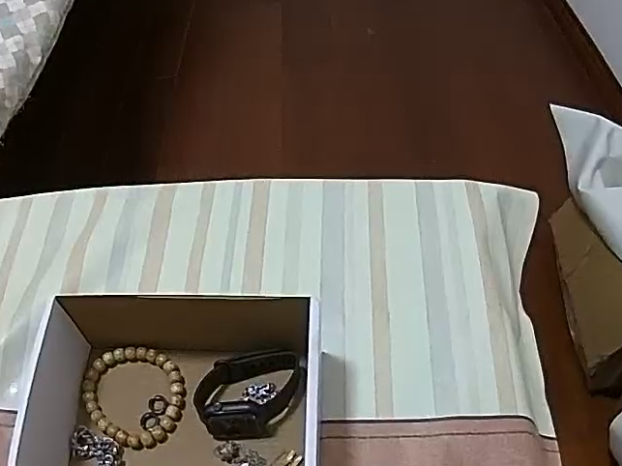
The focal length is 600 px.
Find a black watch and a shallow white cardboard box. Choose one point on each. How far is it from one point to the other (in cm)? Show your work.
Black watch: pixel (230, 418), depth ~ 35.4 cm
Shallow white cardboard box: pixel (52, 379), depth ~ 34.0 cm
Difference across the image ~ 12.1 cm
Depth difference = 35.4 - 34.0 = 1.4 cm
Straight-line distance = sqrt(difference across the image**2 + depth difference**2) = sqrt(12.1**2 + 1.4**2) = 12.2 cm
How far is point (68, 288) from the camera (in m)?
0.416
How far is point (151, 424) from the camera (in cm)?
37.7
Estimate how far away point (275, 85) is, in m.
1.229
